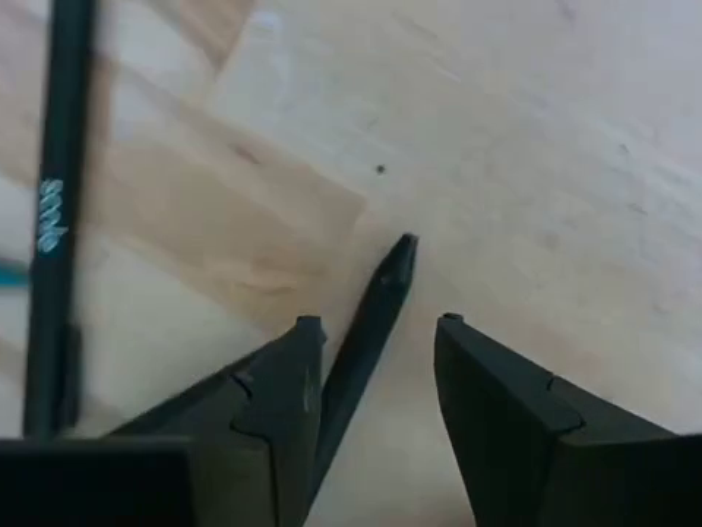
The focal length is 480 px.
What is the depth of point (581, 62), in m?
0.12
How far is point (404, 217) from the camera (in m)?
0.13
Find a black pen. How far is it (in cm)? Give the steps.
Position in the image: (376, 299)
Edge pixels: (317, 450), (411, 234)
Span in the image = sqrt((411 - 317)^2 + (450 - 234)^2) = 236 px
Physical span ≈ 6.2 cm
Depth = focal length * physical span / span in the image = 480 * 6.2 / 236 = 12.6 cm
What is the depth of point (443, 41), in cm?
12.0
